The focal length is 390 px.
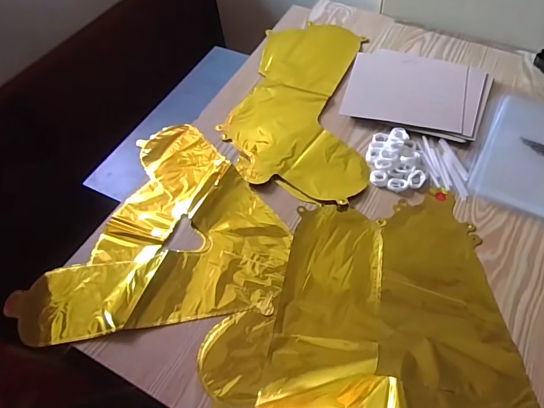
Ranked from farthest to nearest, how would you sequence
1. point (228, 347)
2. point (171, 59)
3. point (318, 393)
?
point (171, 59), point (228, 347), point (318, 393)

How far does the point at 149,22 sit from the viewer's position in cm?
120.4

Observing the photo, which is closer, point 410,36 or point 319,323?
point 319,323

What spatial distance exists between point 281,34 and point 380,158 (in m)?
0.374

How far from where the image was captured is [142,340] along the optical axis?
484 millimetres

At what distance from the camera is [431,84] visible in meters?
0.690

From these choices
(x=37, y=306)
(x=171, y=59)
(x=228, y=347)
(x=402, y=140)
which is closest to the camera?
(x=228, y=347)

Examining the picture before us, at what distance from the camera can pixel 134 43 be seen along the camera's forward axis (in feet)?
3.877

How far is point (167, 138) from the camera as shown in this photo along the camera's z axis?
2.266ft

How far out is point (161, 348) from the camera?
1.554 feet

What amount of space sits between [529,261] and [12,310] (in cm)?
69.7

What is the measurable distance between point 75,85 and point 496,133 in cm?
96.3

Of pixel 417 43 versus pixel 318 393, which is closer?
pixel 318 393

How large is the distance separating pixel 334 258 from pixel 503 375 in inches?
9.25

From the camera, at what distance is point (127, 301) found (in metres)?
0.503

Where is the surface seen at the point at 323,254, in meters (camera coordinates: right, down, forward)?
(0.071, 0.070, 0.525)

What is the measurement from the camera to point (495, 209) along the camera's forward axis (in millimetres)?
546

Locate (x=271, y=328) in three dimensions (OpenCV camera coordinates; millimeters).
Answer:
(0, 152, 471)

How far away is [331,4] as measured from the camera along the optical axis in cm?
87.3

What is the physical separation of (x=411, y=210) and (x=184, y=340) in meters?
0.353

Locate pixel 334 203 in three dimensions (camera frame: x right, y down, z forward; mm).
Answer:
(92, 1, 570)

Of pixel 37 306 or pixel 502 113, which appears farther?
pixel 502 113

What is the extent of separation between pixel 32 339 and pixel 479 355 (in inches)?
21.62
